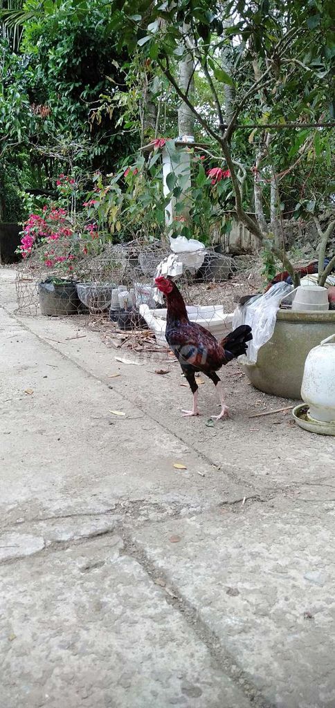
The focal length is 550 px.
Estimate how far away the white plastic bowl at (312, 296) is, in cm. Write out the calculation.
Edge pixels: (292, 302), (329, 302)
Actual size ~ 23.9 cm
Size in pixels = 329 - 292 = 37 px
Distance = focal length * actual size / size in pixels = 550 * 23.9 / 37 = 355.3 cm
